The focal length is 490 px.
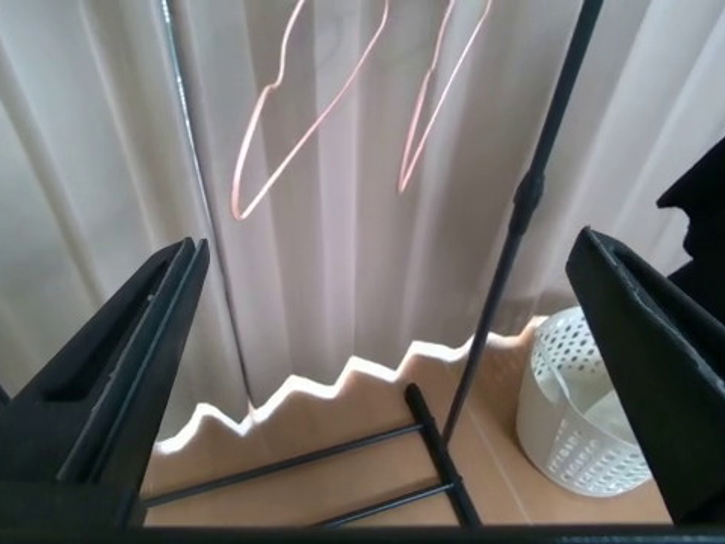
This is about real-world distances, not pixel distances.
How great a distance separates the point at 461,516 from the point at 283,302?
0.639 meters

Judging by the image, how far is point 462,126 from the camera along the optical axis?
3.041 feet

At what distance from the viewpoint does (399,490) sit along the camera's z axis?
3.907 feet

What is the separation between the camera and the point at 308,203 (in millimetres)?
907

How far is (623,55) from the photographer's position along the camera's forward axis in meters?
0.907

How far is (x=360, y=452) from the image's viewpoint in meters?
1.255

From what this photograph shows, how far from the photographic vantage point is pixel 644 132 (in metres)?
1.079

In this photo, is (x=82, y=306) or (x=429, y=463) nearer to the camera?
(x=82, y=306)

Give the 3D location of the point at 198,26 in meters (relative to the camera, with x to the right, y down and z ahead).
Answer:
(-0.217, -0.324, 0.644)

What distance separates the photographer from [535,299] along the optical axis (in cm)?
140.9

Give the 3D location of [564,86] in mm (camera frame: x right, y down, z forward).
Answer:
(233, -215, 577)

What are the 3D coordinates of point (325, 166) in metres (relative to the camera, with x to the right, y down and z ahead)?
(-0.066, -0.185, 0.870)

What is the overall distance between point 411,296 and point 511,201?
31.4 cm

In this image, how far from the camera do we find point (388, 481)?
1204 mm

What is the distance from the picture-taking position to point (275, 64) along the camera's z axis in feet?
2.364

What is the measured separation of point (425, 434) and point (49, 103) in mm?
1076

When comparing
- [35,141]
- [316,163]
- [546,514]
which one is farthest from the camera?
[546,514]

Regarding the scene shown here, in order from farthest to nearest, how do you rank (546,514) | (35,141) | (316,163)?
(546,514)
(316,163)
(35,141)

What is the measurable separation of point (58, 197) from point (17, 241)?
11.5 centimetres

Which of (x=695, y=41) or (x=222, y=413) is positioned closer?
(x=695, y=41)

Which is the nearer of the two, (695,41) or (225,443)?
(695,41)

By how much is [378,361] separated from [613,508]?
670mm

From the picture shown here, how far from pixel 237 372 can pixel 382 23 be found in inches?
30.88
